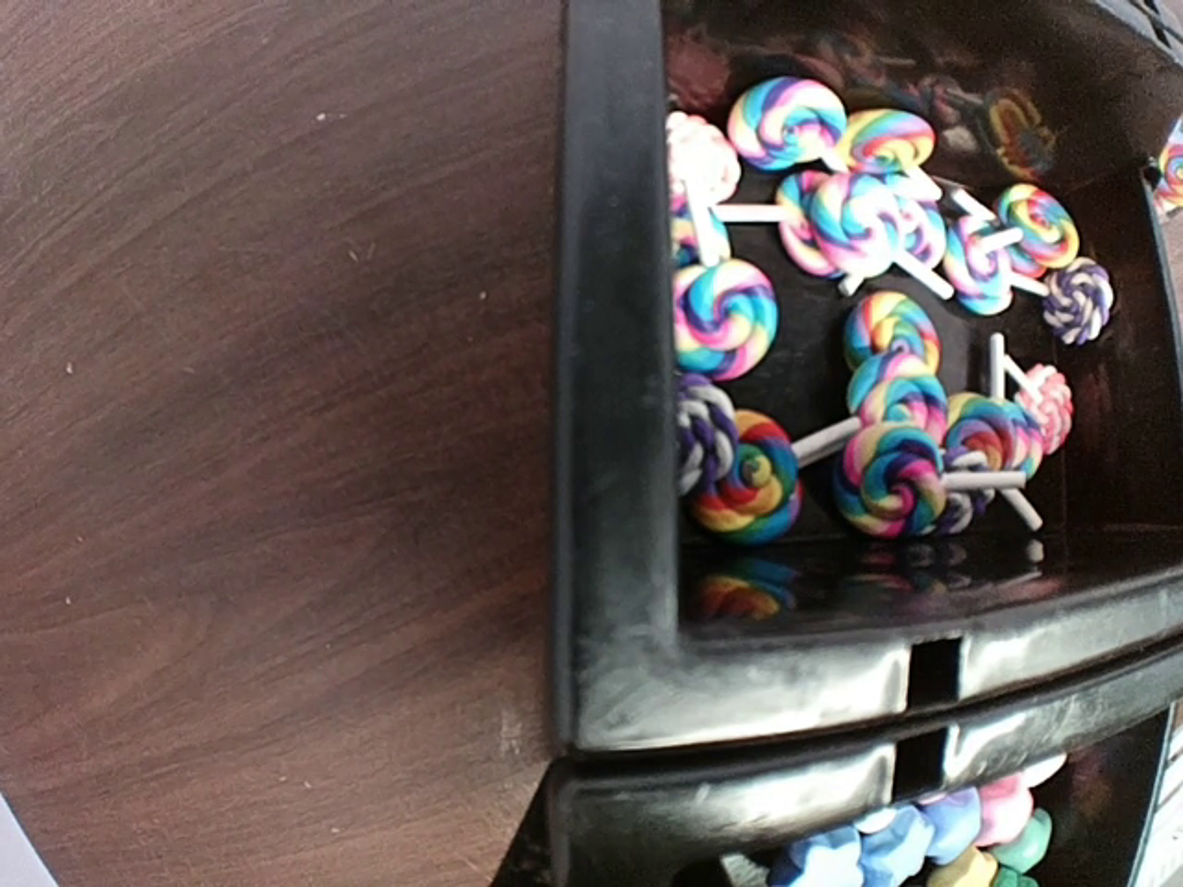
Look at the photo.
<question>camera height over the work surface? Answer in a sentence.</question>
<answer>The camera is at 18.8 cm.</answer>
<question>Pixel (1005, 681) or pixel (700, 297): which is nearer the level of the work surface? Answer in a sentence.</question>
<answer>Pixel (700, 297) is lower.</answer>
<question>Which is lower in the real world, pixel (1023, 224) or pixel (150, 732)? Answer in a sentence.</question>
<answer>It's pixel (150, 732).</answer>
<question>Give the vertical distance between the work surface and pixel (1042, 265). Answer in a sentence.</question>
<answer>Its height is 6.1 cm.</answer>
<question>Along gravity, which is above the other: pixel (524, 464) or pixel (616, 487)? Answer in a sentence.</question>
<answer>Pixel (616, 487) is higher.</answer>
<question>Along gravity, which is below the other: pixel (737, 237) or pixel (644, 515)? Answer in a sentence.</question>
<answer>It's pixel (737, 237).</answer>
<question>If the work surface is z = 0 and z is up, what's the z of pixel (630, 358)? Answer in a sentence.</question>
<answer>Its height is 14.0 cm.</answer>
